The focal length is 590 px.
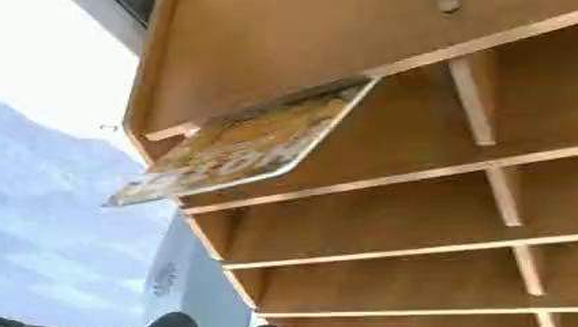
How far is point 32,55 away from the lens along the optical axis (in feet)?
0.722

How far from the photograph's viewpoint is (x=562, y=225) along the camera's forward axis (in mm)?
151

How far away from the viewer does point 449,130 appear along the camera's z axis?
0.509 ft

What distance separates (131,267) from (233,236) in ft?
9.965

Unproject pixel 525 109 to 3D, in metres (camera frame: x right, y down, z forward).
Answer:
(0.056, -0.012, 0.146)

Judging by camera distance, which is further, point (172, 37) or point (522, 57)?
point (172, 37)

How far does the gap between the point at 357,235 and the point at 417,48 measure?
0.217ft

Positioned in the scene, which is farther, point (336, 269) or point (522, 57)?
point (336, 269)

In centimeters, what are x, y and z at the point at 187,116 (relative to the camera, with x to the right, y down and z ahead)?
(-3.1, -1.4, 17.7)

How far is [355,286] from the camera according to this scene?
20.2 centimetres

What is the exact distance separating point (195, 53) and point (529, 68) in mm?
97

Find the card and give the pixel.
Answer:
(247,145)

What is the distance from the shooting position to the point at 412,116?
164 millimetres

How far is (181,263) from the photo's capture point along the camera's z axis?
1.379 meters

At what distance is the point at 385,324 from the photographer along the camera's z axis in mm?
218

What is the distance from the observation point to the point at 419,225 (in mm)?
173

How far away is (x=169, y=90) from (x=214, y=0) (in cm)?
3.4
